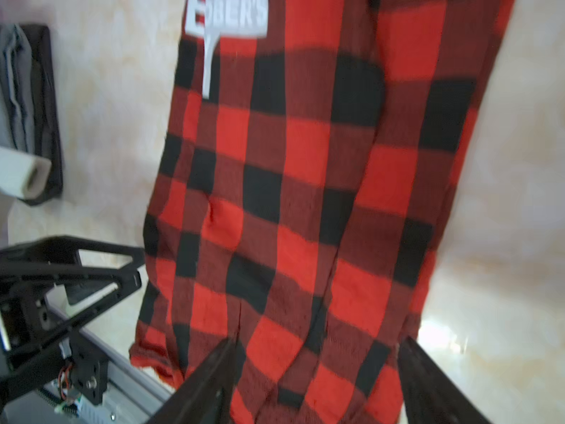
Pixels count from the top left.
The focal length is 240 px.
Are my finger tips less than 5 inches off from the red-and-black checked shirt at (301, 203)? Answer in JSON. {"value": true}
